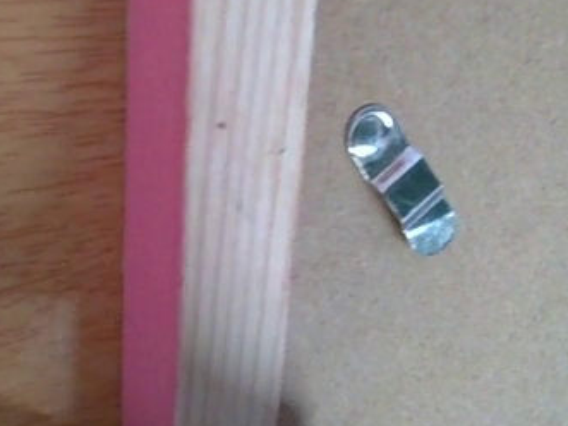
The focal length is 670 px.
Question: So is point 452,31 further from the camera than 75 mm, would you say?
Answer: Yes

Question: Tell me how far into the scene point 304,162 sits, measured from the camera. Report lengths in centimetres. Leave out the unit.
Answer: 9.3

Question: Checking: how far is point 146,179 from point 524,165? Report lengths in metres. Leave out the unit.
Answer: 0.065

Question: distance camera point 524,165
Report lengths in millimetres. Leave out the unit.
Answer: 114

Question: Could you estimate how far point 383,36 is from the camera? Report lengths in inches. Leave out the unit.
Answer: 3.7

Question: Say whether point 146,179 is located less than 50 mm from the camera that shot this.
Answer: No

